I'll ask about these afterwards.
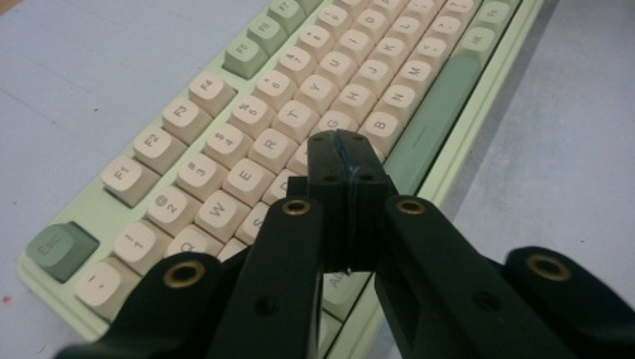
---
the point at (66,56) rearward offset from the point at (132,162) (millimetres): 104
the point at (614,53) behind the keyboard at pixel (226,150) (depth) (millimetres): 45
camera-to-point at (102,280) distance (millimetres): 122
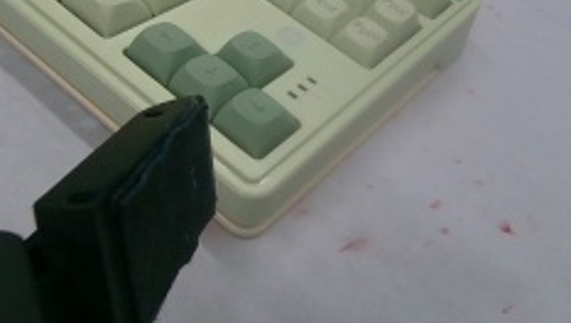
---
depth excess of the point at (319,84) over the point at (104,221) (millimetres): 109
